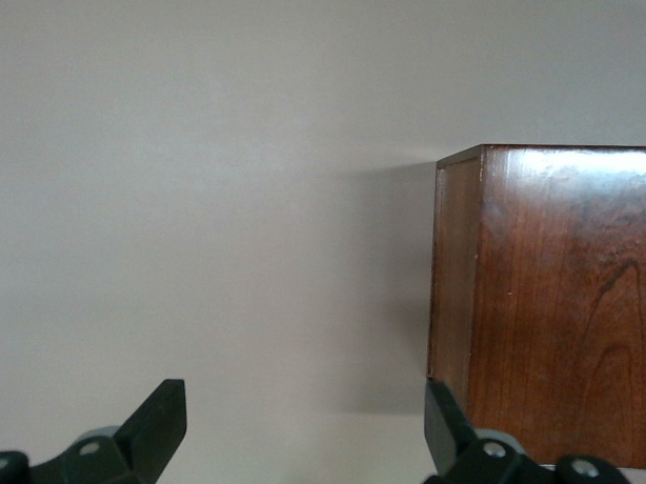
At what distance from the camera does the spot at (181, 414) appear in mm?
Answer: roughly 150 mm
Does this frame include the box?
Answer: yes
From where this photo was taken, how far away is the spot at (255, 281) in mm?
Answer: roughly 650 mm
